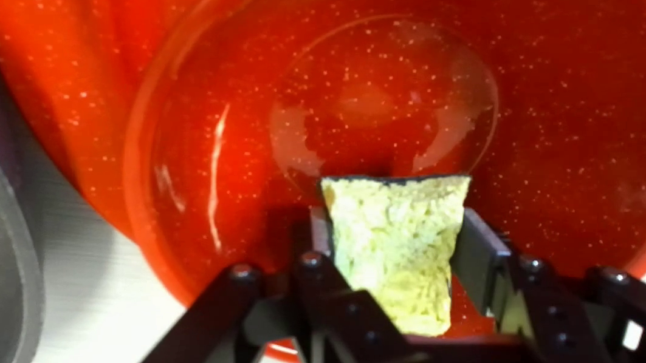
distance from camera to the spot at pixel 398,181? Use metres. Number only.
0.161
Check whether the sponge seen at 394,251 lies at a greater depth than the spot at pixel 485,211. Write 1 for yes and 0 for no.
0
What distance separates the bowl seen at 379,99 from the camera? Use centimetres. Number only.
17.9
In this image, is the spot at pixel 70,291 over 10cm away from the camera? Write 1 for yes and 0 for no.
1
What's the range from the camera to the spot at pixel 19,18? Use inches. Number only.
5.7
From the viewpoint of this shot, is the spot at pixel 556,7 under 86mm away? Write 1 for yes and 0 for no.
0
